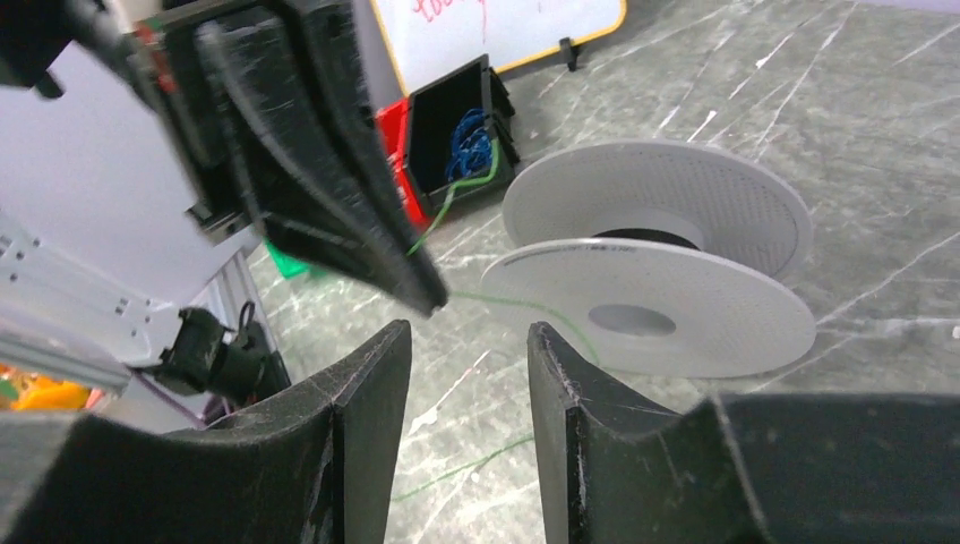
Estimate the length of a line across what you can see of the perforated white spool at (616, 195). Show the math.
Real span ≈ 17.3 cm
Edge pixels: (512, 183), (809, 219)
Apparent span = √((809 - 512)² + (219 - 183)²) = 299 px
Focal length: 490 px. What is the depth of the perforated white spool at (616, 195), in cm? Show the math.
Depth = focal length × real span / apparent span = 490 × 17.3 / 299 = 28.4 cm
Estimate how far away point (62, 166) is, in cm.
65.7
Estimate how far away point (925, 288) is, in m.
0.33
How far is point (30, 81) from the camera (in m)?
0.20
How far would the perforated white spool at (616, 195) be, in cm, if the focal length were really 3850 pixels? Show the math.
Depth = focal length × real span / apparent span = 3850 × 17.3 / 299 = 222.8 cm
